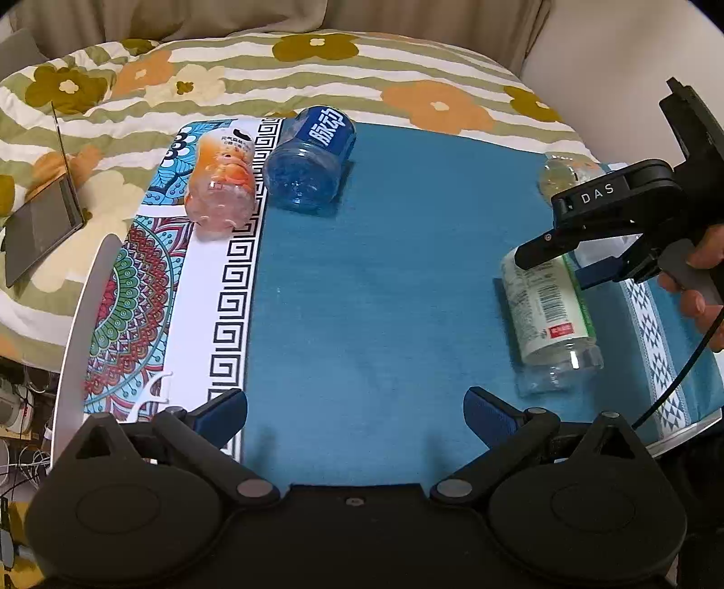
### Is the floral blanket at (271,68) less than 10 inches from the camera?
no

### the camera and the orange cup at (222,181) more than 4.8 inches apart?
yes

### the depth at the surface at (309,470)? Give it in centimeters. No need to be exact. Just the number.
20

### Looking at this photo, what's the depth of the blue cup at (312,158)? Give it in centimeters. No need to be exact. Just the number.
24

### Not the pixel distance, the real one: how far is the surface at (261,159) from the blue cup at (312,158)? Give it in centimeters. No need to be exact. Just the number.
10

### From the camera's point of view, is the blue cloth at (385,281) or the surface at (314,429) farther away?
blue cloth at (385,281)

